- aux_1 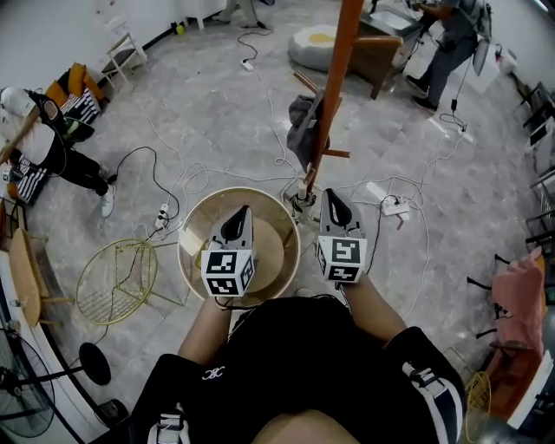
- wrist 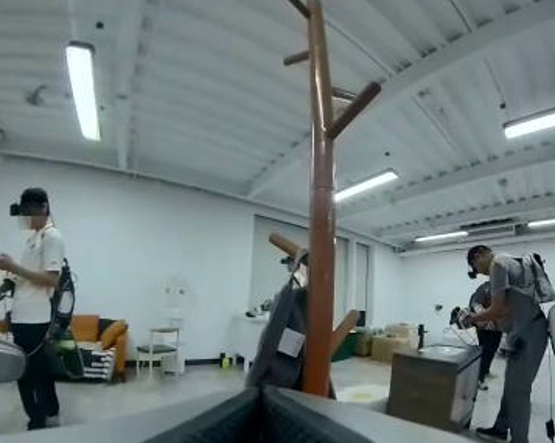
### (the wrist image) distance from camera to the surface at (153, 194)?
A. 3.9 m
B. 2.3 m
A.

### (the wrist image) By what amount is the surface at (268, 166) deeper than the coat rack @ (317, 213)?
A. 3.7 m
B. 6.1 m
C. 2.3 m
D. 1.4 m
A.

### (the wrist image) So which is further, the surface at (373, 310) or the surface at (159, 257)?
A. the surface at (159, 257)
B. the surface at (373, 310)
B.

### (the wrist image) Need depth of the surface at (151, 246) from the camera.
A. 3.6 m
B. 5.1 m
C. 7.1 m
A.

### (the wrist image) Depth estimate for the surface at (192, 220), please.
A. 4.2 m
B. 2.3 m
A.

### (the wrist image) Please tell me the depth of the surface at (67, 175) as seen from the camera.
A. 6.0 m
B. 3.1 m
B.

